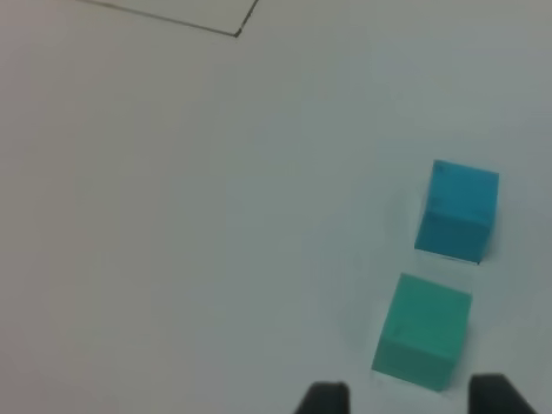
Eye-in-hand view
I'm about to grab the blue cube seen at [460, 206]. How wide is it? Roughly is fine. Write numbers in words. Four centimetres.
Would you mind estimating how wide the teal cube seen at [423, 329] is? Roughly is fine. Write numbers in words. Four centimetres.
If you measured straight from the blue cube seen at [460, 206] to the teal cube seen at [423, 329] with a ruler, what would you get? Roughly is fine. Write numbers in words. Nine centimetres.
How far does the camera sit from the teal cube seen at [423, 329]? Roughly is fine. Write numbers in words. Thirty-six centimetres.
Along the viewing direction, how far away is the blue cube seen at [460, 206]? Roughly is fine. Write numbers in words. Forty-one centimetres.
